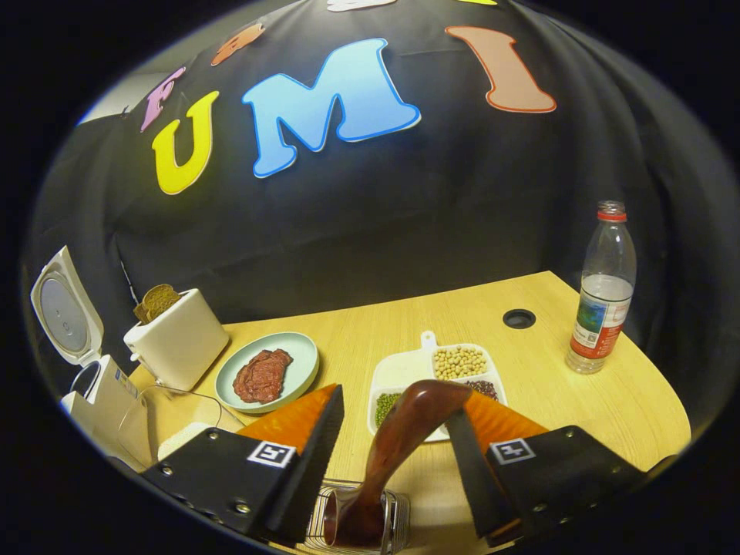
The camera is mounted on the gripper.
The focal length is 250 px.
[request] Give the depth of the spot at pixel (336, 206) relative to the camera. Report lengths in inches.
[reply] ~16.0 inches
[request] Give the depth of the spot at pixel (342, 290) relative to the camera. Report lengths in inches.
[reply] ~19.1 inches
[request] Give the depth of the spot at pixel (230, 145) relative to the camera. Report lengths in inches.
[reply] ~15.3 inches
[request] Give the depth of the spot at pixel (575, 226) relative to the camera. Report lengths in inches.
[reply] ~13.0 inches
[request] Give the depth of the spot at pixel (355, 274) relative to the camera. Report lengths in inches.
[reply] ~18.2 inches
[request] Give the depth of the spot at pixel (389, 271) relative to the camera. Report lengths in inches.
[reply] ~17.6 inches
